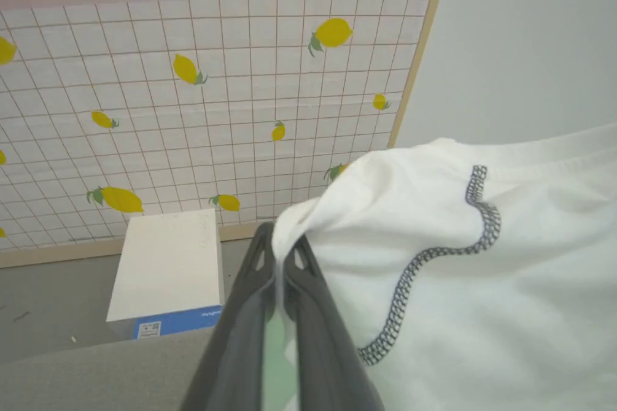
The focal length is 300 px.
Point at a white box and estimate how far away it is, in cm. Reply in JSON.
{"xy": [171, 264], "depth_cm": 68.0}
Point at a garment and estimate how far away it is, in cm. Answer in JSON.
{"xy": [490, 295], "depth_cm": 14.9}
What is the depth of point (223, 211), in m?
0.825
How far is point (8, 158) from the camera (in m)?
0.614
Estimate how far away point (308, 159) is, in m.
0.756
